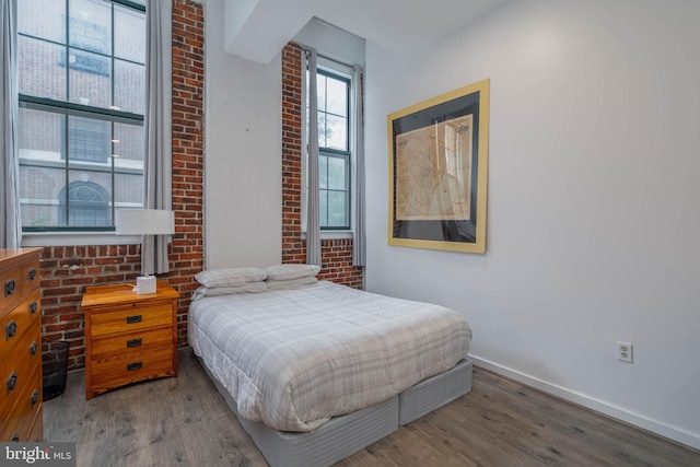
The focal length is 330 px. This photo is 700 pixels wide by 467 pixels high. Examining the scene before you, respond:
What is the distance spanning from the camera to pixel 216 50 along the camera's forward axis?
10.2 ft

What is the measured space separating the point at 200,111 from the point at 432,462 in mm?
3218

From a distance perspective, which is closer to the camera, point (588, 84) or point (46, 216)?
point (588, 84)

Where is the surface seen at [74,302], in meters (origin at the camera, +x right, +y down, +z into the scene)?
(-2.11, 0.53, 2.55)

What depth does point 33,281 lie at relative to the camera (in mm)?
1446

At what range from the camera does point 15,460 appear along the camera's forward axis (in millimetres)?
1048

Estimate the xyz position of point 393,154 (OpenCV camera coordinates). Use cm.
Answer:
(47, -85, 359)

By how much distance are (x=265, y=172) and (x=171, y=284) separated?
1.38m

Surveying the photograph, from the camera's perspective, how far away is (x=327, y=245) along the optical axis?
4.01 meters

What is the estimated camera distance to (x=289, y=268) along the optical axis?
3.18m

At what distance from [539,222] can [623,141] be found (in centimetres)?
68

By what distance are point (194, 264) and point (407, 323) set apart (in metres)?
2.08

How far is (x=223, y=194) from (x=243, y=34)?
1410 mm

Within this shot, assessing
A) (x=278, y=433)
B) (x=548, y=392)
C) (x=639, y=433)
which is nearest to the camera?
(x=278, y=433)

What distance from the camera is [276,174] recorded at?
3.50m

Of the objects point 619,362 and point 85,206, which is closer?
point 619,362

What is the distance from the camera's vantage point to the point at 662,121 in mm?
1842

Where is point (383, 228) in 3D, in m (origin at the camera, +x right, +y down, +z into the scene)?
(0.38, -0.06, 3.80)

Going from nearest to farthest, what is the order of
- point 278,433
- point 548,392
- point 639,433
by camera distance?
1. point 278,433
2. point 639,433
3. point 548,392

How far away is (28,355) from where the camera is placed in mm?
1357

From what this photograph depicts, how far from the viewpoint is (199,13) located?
10.0 feet

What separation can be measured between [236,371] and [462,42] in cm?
305

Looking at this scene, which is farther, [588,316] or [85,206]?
[85,206]
